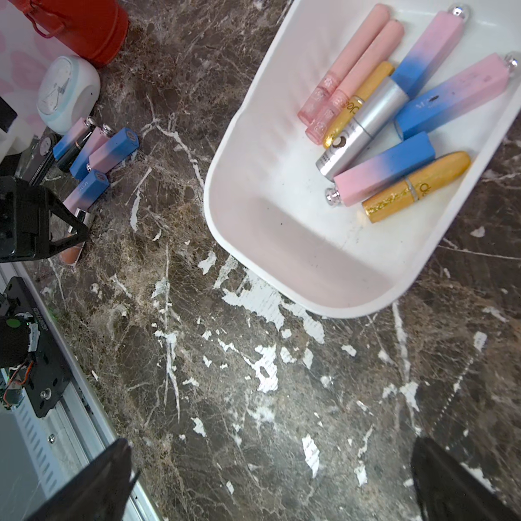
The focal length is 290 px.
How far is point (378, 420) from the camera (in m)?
0.213
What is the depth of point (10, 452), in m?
0.391
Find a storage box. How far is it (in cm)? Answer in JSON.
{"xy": [341, 265], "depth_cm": 23.8}
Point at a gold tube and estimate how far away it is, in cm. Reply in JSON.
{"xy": [449, 167], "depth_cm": 19.9}
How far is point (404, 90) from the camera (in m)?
0.218
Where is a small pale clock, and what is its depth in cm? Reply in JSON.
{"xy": [69, 89], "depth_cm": 40.1}
